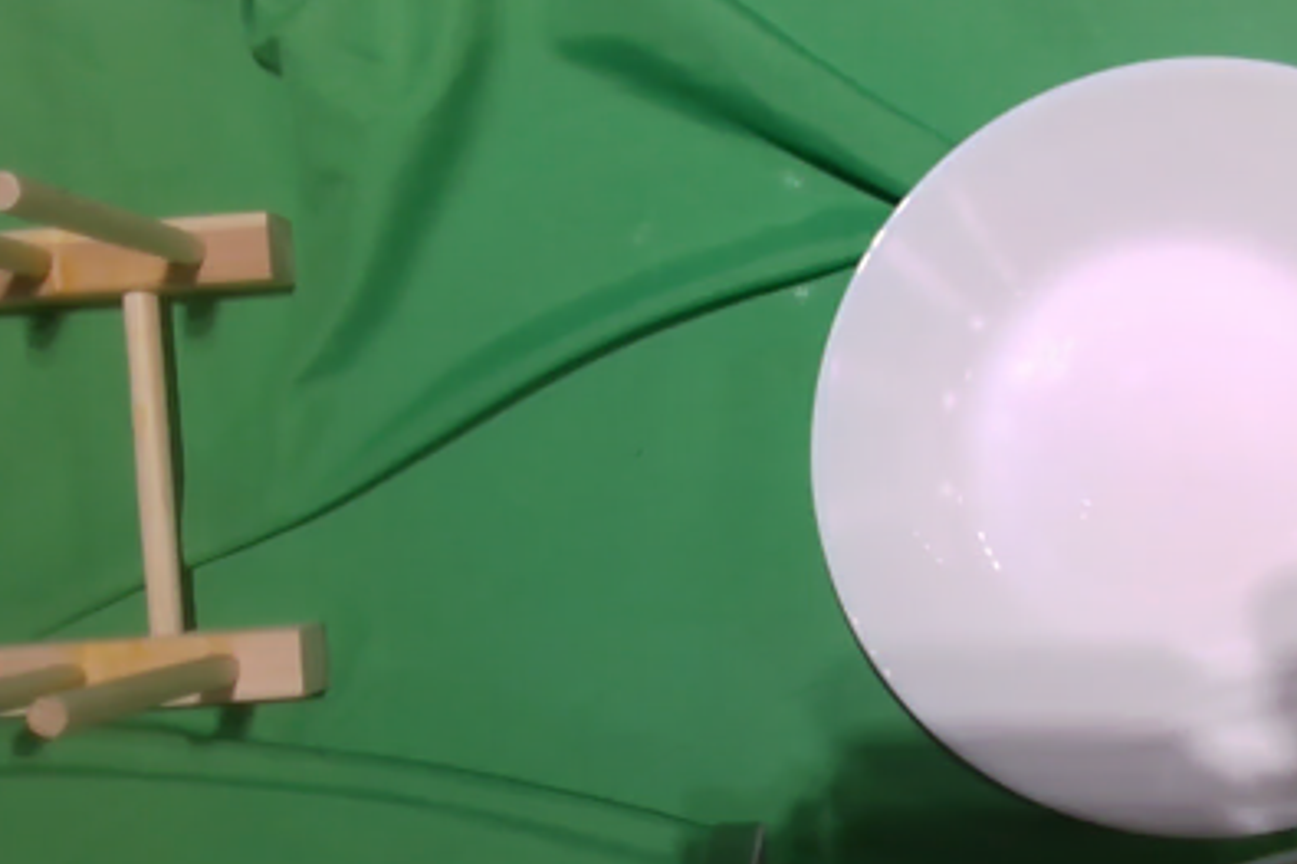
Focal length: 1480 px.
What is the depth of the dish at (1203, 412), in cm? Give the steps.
True span ≈ 20.6 cm
Opposite edges: (1201, 60), (1201, 832)
Apparent span = 832 − 60 = 772 px
Distance from the camera = focal length × true span / apparent span = 1480 × 20.6 / 772 = 39.5 cm
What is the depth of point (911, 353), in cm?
40.3
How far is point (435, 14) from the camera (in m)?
0.410
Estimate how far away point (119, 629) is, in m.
0.427
